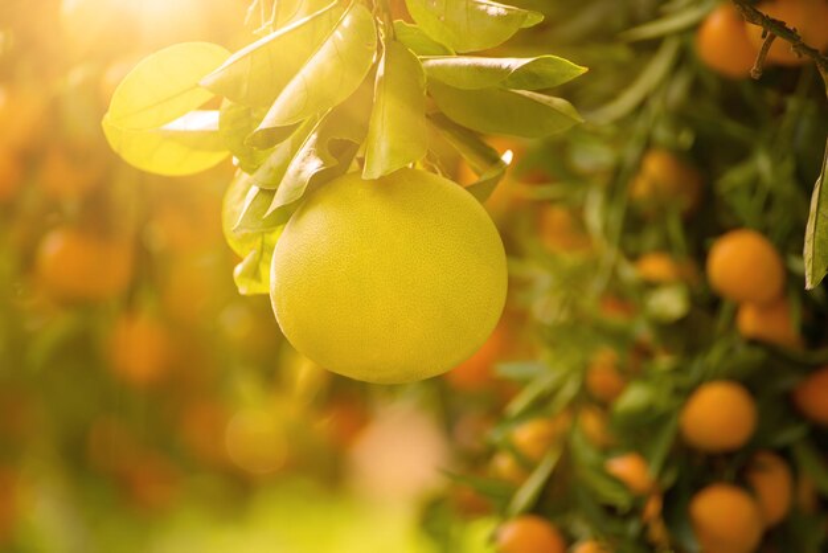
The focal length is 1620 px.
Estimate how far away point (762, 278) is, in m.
1.387
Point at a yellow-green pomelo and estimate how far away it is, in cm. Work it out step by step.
Location: (389, 275)
Edge pixels: (270, 289), (505, 265)
Apparent size = sqrt((505 - 270)^2 + (289 - 265)^2) = 236 px
Real size ≈ 13.7 cm
Distance = focal length * real size / apparent size = 1620 * 13.7 / 236 = 94.0 cm
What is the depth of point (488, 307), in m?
0.953
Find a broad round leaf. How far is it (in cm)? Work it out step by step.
Location: (169, 144)
Edge pixels: (110, 144), (222, 144)
Apparent size = 222 - 110 = 112 px
Real size ≈ 7.2 cm
Distance = focal length * real size / apparent size = 1620 * 7.2 / 112 = 104.1 cm
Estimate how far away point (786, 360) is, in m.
1.434
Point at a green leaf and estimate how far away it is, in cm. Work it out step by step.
Location: (501, 72)
Edge pixels: (425, 69), (585, 72)
Apparent size = sqrt((585 - 425)^2 + (72 - 69)^2) = 160 px
Real size ≈ 9.4 cm
Distance = focal length * real size / apparent size = 1620 * 9.4 / 160 = 95.2 cm
